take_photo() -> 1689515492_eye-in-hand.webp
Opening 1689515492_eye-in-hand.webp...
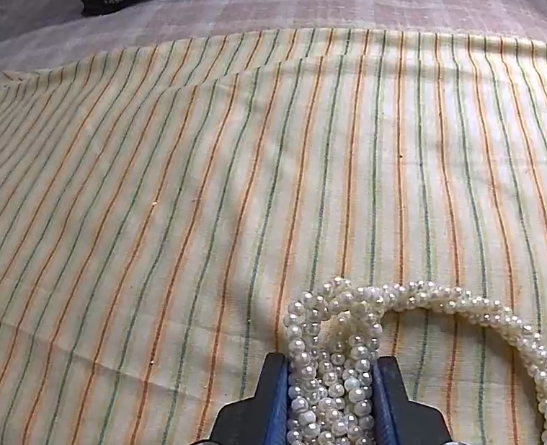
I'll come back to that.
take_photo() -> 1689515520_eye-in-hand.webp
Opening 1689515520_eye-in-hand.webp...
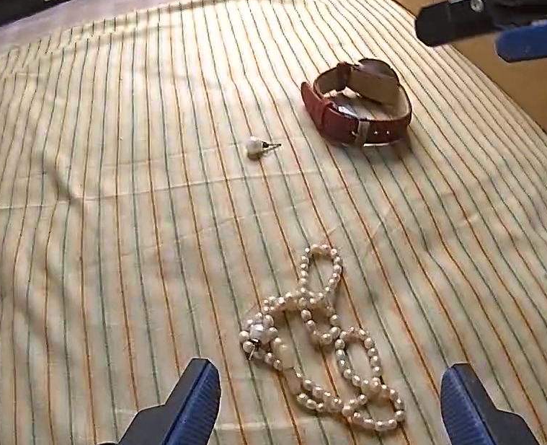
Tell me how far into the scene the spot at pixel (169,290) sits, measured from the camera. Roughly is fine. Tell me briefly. The spot at pixel (169,290) sits 18 cm from the camera.
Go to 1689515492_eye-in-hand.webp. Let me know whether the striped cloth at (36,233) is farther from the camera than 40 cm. no
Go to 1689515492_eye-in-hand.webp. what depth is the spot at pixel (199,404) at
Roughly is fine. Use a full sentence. The photo places the spot at pixel (199,404) at a depth of 12 cm.
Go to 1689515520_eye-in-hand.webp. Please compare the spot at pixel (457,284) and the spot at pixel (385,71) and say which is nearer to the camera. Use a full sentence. Between the spot at pixel (457,284) and the spot at pixel (385,71), the one closer to the camera is the spot at pixel (457,284).
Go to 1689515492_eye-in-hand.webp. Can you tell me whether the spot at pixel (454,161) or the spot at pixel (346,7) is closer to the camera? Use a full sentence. Between the spot at pixel (454,161) and the spot at pixel (346,7), the lens is nearest to the spot at pixel (454,161).
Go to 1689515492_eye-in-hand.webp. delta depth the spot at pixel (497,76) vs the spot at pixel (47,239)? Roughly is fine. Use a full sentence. The depth of the spot at pixel (497,76) exceeds that of the spot at pixel (47,239) by 4 cm.
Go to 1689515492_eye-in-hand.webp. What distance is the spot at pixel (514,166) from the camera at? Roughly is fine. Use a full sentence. The camera is separated from the spot at pixel (514,166) by 16 cm.
